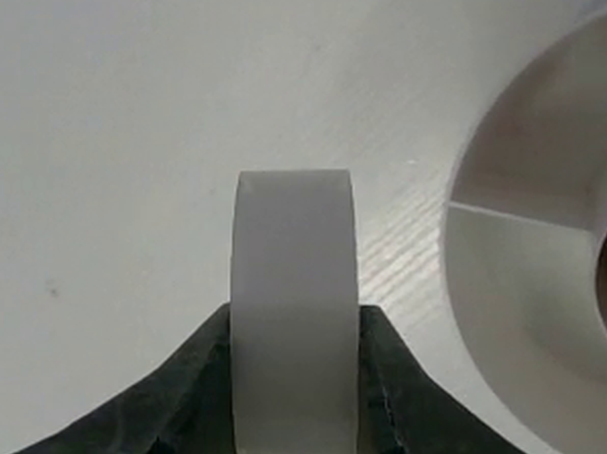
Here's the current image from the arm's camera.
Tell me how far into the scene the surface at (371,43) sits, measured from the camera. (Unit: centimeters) 32.8cm.
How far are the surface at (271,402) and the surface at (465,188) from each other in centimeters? 12.4cm.
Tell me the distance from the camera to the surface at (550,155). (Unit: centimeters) 23.6cm.
